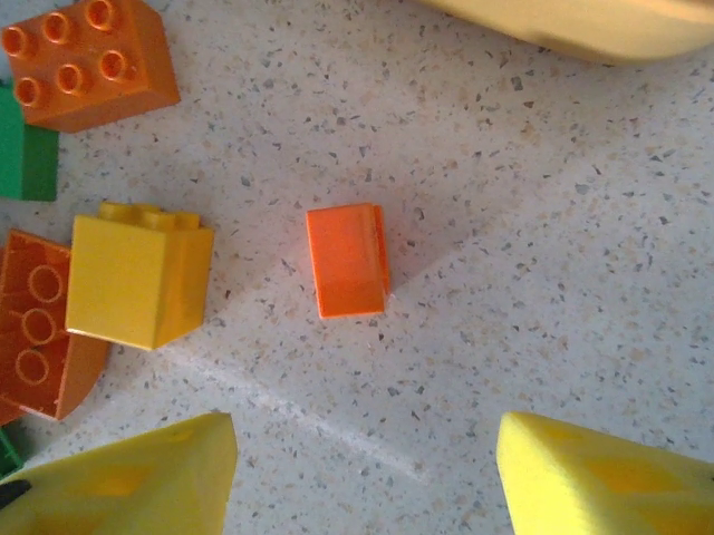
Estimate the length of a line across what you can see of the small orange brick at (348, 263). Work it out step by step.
Real size ≈ 3.2 cm
Edges: (343, 205), (354, 316)
Size in the image = √((354 − 343)² + (316 − 205)²) = 112 px
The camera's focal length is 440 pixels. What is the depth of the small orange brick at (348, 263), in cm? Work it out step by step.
Distance = focal length × real size ÷ size in the image = 440 × 3.2 ÷ 112 = 12.6 cm
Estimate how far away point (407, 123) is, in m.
0.147
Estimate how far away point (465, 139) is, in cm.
14.5
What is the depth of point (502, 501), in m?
0.159
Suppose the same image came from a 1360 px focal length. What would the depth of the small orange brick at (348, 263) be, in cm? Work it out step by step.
Distance = focal length × real size ÷ size in the image = 1360 × 3.2 ÷ 112 = 38.9 cm
